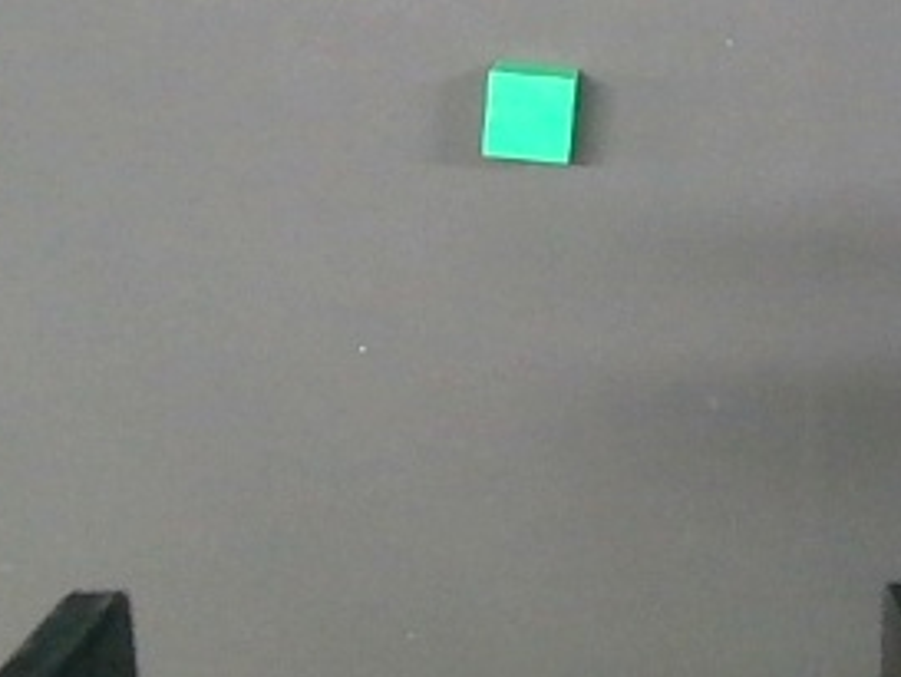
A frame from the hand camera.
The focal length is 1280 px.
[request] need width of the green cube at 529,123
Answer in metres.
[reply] Just about 0.038m.
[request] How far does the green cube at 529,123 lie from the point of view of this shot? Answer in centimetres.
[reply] Roughly 54.2cm from the viewpoint.
